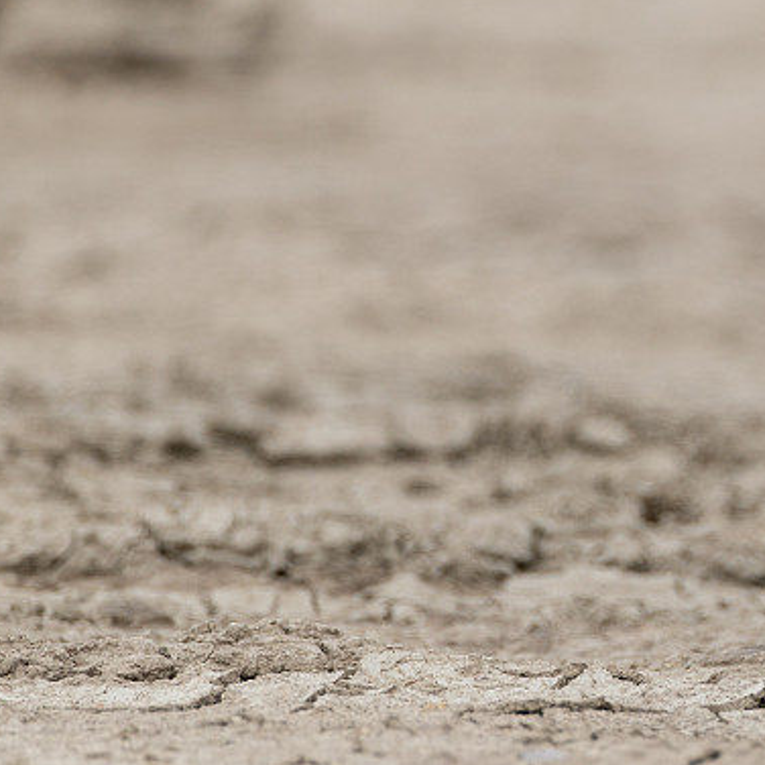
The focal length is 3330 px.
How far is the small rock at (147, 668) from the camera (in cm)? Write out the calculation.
Opposite edges: (118, 673), (178, 670)
Actual size ≈ 15.5 cm
Size in pixels = √((178 − 118)² + (673 − 670)²) = 60 px
Depth = focal length × actual size / size in pixels = 3330 × 15.5 / 60 = 860.2 cm
